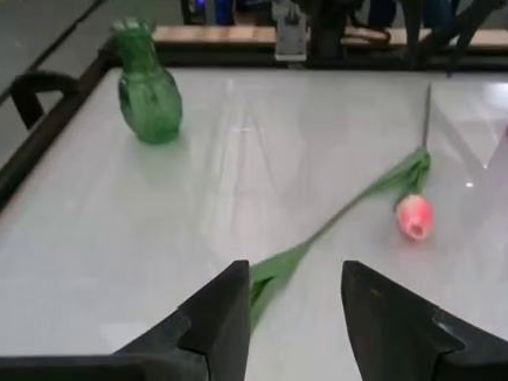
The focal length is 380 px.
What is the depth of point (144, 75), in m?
0.423
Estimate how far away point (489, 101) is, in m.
0.543
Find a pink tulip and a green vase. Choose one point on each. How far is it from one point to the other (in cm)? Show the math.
Pink tulip: pixel (415, 214), depth ≈ 34.6 cm
Green vase: pixel (150, 98), depth ≈ 43.5 cm
Difference across the image ≈ 30.0 cm
Depth difference = 43.5 - 34.6 = 8.9 cm
Total distance = √(difference across the image² + depth difference²) = √(30.0² + 8.9²) = 31.3 cm
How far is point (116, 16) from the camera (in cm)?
327.7
